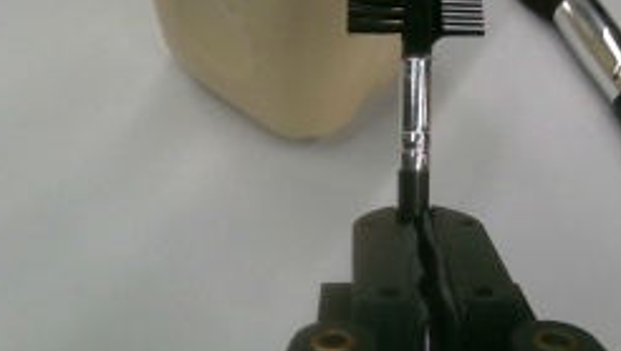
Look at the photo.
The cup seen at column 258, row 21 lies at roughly sixteen centimetres from the camera.
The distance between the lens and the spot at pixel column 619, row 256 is nineteen centimetres.
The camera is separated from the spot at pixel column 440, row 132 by twenty-two centimetres.
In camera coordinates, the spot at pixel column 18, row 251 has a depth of eighteen centimetres.
